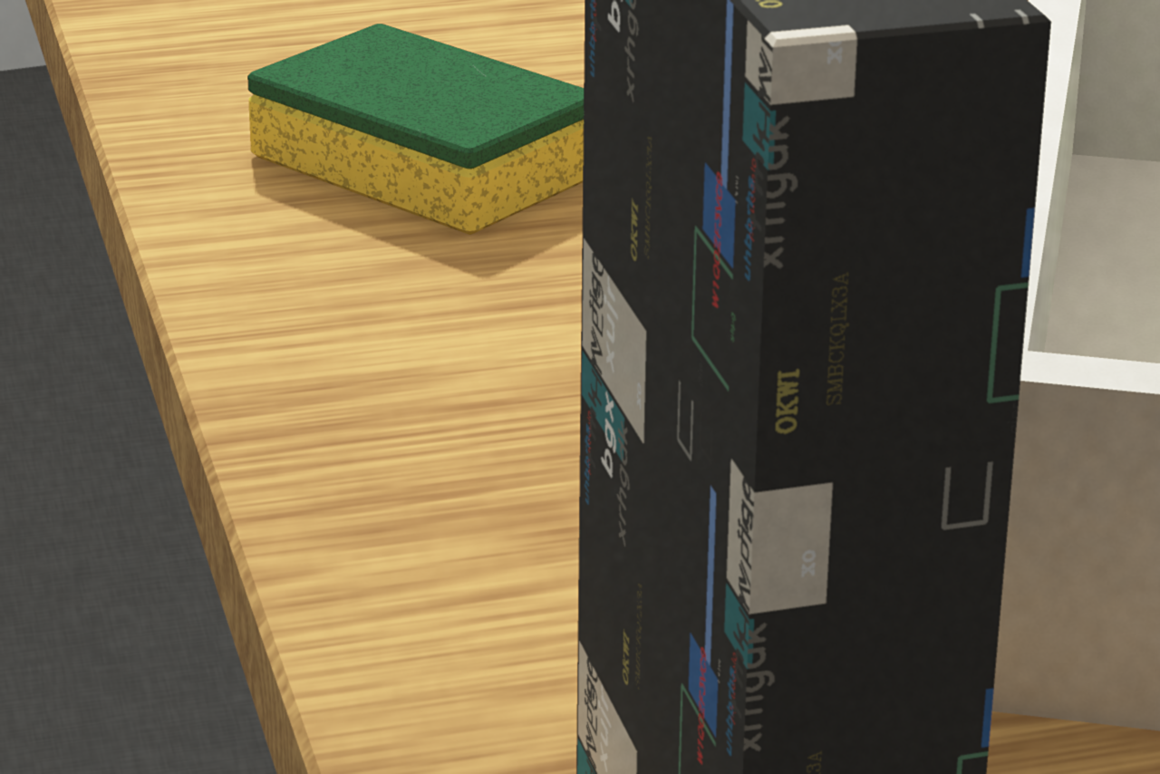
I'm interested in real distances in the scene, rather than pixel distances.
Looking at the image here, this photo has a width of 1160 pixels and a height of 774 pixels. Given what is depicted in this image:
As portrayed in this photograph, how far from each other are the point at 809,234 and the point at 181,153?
0.460m

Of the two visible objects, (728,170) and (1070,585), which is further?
(1070,585)

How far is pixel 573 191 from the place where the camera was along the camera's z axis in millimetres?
836

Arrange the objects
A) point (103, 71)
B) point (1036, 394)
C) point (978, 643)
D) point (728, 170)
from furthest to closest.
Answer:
point (103, 71)
point (1036, 394)
point (978, 643)
point (728, 170)

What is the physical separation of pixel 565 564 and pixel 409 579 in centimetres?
3.4

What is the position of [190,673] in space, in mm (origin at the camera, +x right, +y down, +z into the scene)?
(-281, 207, 2174)

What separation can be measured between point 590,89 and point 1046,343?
27.3cm

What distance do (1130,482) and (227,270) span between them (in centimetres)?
29.3

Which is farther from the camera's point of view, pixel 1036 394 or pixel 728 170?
pixel 1036 394

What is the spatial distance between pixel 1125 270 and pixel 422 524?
220mm

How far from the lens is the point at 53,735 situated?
2.102m

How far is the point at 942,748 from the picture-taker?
471 mm

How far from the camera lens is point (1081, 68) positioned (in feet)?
2.766

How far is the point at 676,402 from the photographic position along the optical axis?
475 mm

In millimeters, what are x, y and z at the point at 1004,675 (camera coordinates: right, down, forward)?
(85, 58, 602)

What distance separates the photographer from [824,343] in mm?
432

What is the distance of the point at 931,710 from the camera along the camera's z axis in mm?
467

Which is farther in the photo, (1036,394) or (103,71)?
(103,71)

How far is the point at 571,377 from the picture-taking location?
0.735 metres

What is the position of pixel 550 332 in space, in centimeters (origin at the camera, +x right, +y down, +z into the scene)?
(-0.7, -1.4, 75.8)

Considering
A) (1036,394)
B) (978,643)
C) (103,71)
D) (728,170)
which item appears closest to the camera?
(728,170)

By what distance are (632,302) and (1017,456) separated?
0.118m

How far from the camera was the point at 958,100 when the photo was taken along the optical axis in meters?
0.420
